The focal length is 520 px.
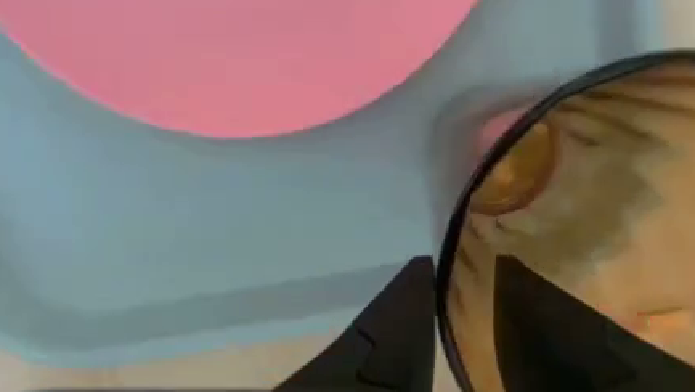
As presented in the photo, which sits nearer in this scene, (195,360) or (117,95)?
(117,95)

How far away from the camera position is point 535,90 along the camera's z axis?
23.8 cm

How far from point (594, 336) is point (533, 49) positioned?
195mm

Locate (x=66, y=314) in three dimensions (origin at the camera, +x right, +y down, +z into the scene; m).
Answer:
(-0.145, 0.062, 0.288)

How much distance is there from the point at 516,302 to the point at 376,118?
6.85 inches

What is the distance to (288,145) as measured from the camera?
25.5cm

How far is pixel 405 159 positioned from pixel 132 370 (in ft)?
0.607

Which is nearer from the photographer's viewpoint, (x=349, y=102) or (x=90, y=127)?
(x=349, y=102)

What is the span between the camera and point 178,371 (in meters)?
0.291

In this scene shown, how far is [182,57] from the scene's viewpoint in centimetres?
23.7

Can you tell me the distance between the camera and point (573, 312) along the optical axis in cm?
7.5

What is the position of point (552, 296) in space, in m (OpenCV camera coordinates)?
(0.034, 0.016, 0.081)

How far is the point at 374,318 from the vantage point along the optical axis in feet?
0.254

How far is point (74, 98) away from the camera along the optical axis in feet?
0.853

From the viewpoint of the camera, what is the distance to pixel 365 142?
0.251 metres

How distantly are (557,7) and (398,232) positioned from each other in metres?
0.131

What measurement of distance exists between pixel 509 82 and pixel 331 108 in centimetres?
8.5

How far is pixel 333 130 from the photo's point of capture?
251 millimetres

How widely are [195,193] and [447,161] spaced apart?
0.412 ft

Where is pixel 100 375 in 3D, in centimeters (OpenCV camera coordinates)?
(-13.1, 9.6, 29.4)
